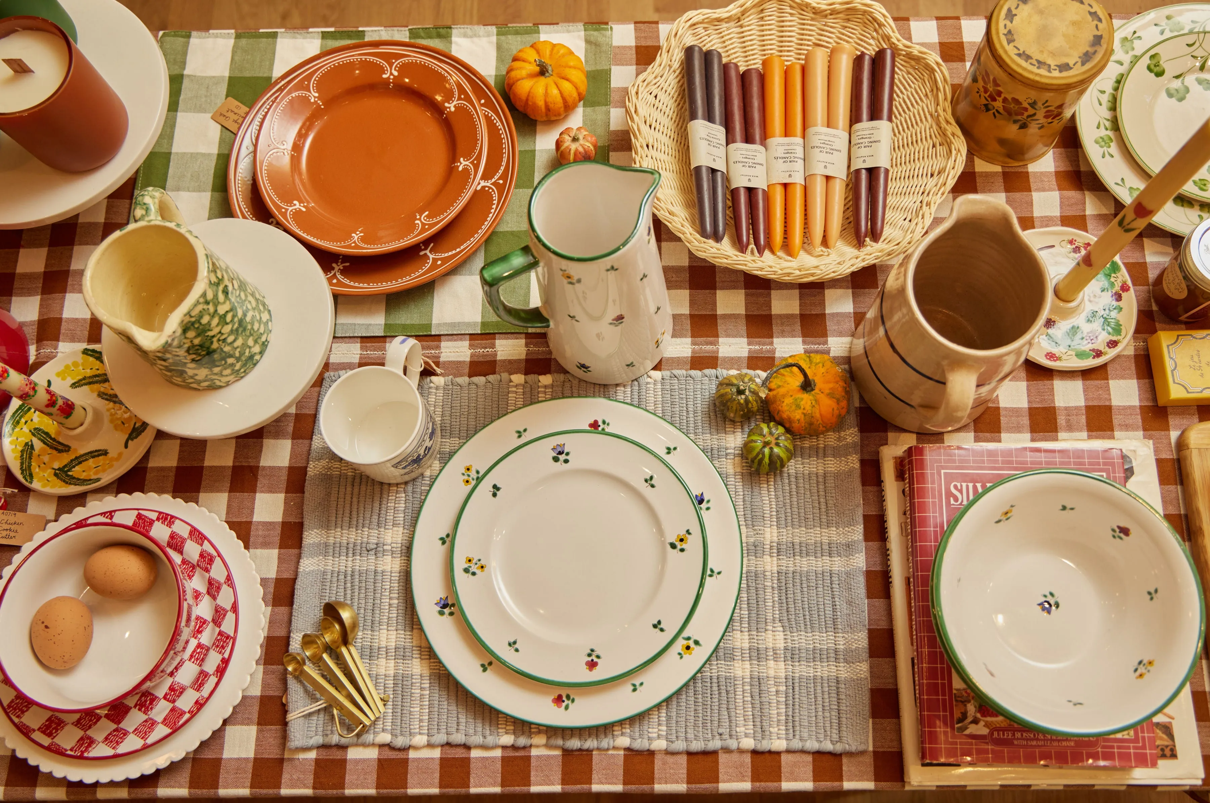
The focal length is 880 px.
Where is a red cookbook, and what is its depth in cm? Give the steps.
Position in the image: (933, 674)
Opposite edges: (964, 446), (1010, 763)
Span in pixels = √((1010 − 964)² + (763 − 446)²) = 320 px
True span ≈ 26.0 cm
Depth = focal length × true span / span in pixels = 880 × 26.0 / 320 = 71.5 cm
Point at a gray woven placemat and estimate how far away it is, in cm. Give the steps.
Position in the image: (742, 680)
Opposite edges: (301, 573), (863, 607)
Span in pixels = √((863 − 301)² + (607 − 573)²) = 563 px
True span ≈ 48.7 cm
Depth = focal length × true span / span in pixels = 880 × 48.7 / 563 = 76.1 cm
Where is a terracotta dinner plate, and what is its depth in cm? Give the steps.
Position in the image: (414, 255)
Opposite edges: (230, 197), (511, 195)
Span in pixels = √((511 − 230)² + (197 − 195)²) = 281 px
True span ≈ 27.1 cm
Depth = focal length × true span / span in pixels = 880 × 27.1 / 281 = 84.9 cm
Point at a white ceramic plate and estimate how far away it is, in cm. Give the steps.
Position in the image: (524, 688)
Opposite edges: (447, 667), (713, 466)
Span in pixels = √((713 − 447)² + (667 − 466)²) = 333 px
True span ≈ 28.1 cm
Depth = focal length × true span / span in pixels = 880 × 28.1 / 333 = 74.3 cm
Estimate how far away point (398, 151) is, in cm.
88.0
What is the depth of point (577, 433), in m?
0.764
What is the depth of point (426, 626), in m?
0.742
